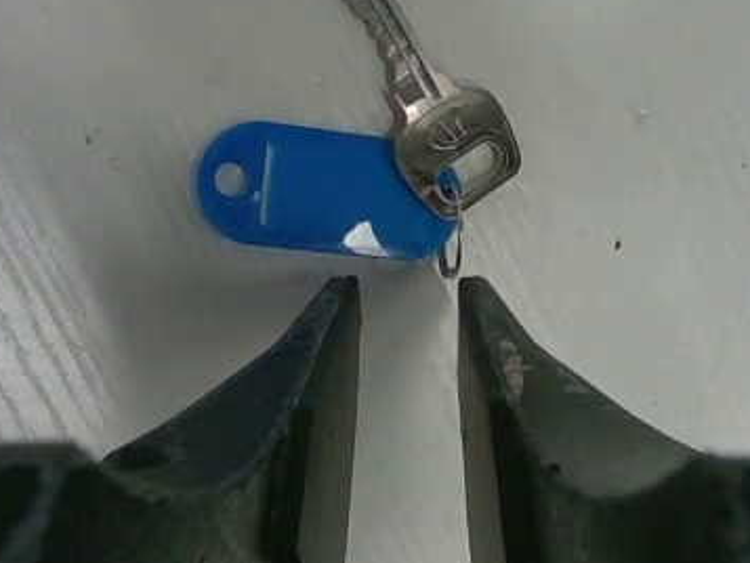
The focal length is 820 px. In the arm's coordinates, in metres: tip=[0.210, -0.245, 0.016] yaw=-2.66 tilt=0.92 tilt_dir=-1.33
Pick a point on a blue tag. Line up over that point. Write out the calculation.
Blue tag: at (276, 185)
Spot straight below the gripper: (398, 292)
Gap right in the image ≈ -0.023 m
Gap up in the image ≈ 0.020 m
Image right, in the arm's axes = (cos(yaw), sin(yaw)) = (cos(-2.66), sin(-2.66)) = (-0.886, -0.463)
Image up, in the arm's axes = (-sin(yaw), cos(yaw)) = (0.463, -0.886)
Move = gap right * image right + gap up * image up = -0.023 * (-0.886, -0.463) + 0.020 * (0.463, -0.886) = (0.030, -0.007) m
New position = tip + move = (0.210, -0.245) + (0.030, -0.007) = (0.240, -0.252) m
Distance to move = sqrt(0.030^2 + (-0.007)^2) = 0.031 m
Lined up already (within 0.02 m)? 0.031 >= 0.02, so no
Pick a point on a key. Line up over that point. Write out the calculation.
Key: at (450, 122)
Spot straight below the gripper: (398, 292)
Gap right in the image ≈ 0.010 m
Gap up in the image ≈ 0.032 m
Image right, in the arm's axes = (cos(yaw), sin(yaw)) = (cos(-2.66), sin(-2.66)) = (-0.886, -0.463)
Image up, in the arm's axes = (-sin(yaw), cos(yaw)) = (0.463, -0.886)
Move = gap right * image right + gap up * image up = 0.010 * (-0.886, -0.463) + 0.032 * (0.463, -0.886) = (0.006, -0.033) m
New position = tip + move = (0.210, -0.245) + (0.006, -0.033) = (0.216, -0.278) m
Distance to move = sqrt(0.006^2 + (-0.033)^2) = 0.034 m
Lined up already (within 0.02 m)? 0.034 >= 0.02, so no
